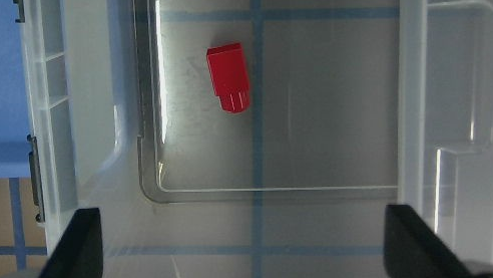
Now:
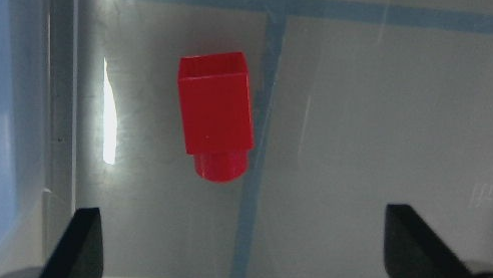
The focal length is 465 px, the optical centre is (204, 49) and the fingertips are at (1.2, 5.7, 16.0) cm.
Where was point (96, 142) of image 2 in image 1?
[166, 102]
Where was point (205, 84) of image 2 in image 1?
[221, 56]
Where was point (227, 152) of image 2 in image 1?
[237, 92]
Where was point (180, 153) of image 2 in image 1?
[213, 103]
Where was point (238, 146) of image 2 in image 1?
[242, 88]
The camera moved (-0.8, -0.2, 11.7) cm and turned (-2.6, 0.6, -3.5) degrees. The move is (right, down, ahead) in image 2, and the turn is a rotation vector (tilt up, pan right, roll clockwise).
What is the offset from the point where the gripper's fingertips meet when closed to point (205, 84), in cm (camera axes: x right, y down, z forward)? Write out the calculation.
In image 1: (221, 56)
Lens distortion: too large to triangulate
Depth ≈ 19.6 cm
Right of the camera = (x − centre x) × depth ÷ focal length = (205 − 204) × 19.6 ÷ 465 = 0.0 cm
Down from the camera = (y − centre y) × depth ÷ focal length = (84 − 49) × 19.6 ÷ 465 = 1.5 cm
Offset = (right, down, depth) − fingertips = (0.0, 1.5, 19.6) − (1.2, 5.7, 16.0) = (-1.2, -4.2, 3.6) cm
Between the fingers? no
